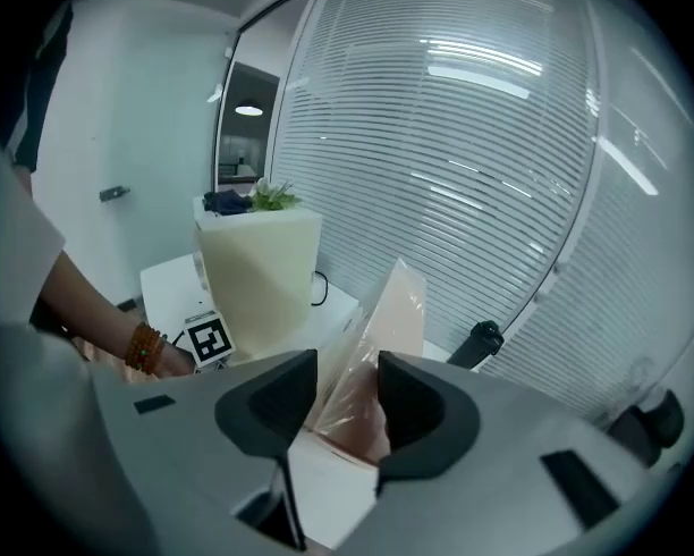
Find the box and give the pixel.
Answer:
(388,312)

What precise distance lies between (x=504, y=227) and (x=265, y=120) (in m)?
3.598

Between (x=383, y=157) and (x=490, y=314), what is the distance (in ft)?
1.898

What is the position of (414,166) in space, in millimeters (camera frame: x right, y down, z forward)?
(190, -314, 408)

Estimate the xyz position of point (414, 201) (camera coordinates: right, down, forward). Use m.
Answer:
(0.194, -0.220, 0.446)

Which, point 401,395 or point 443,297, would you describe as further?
point 443,297

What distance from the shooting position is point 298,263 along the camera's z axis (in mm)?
375

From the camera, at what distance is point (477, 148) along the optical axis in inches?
11.81

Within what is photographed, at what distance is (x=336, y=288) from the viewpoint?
0.683m

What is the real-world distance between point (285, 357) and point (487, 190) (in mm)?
530

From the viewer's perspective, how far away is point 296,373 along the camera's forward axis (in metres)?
0.079

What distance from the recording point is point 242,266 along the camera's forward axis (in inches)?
10.36

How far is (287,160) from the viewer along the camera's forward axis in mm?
625

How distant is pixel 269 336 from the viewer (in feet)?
1.328

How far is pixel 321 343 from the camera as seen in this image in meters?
0.472

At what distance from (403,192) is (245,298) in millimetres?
487

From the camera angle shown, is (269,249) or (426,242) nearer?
(269,249)

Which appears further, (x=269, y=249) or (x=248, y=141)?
(x=248, y=141)
